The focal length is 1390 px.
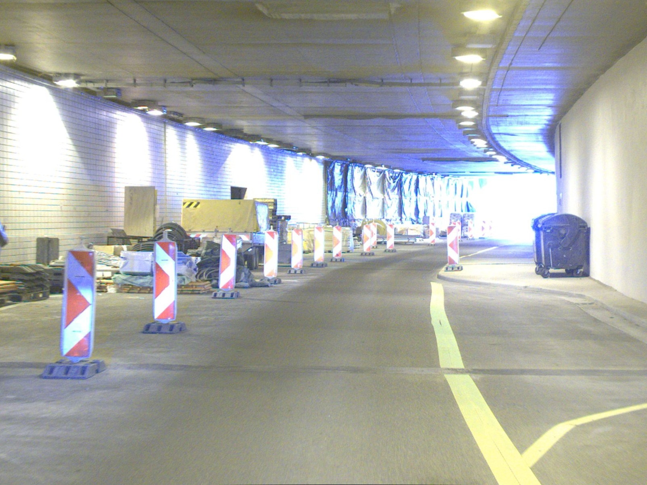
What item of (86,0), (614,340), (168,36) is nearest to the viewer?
(614,340)

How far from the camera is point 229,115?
4109cm

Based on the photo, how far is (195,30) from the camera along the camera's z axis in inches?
864

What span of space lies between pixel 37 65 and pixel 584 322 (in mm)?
12749

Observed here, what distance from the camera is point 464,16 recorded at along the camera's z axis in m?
20.0

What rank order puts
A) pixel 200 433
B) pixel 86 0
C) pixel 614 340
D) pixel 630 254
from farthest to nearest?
pixel 630 254, pixel 86 0, pixel 614 340, pixel 200 433

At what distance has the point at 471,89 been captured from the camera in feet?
103

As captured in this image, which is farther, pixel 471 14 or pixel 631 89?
pixel 631 89

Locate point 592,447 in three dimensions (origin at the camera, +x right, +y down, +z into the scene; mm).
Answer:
(1827, 1384, 9412)

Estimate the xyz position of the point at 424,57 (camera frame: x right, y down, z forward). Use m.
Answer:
(1.85, -3.35, 25.29)

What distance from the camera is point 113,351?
15.3m

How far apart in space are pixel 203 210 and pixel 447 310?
51.7 ft

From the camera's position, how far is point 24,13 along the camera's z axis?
20338 mm

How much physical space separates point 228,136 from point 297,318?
28.3 m

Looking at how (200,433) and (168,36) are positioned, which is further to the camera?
(168,36)

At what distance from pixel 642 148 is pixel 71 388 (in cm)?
1478

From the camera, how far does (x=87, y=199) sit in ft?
105

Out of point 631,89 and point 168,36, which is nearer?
point 168,36

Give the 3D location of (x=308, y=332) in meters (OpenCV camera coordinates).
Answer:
(-0.20, 1.17, 18.12)

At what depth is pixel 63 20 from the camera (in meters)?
20.8

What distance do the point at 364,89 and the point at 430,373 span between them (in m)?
19.1

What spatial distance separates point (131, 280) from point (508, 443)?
59.4 ft

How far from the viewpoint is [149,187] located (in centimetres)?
3537
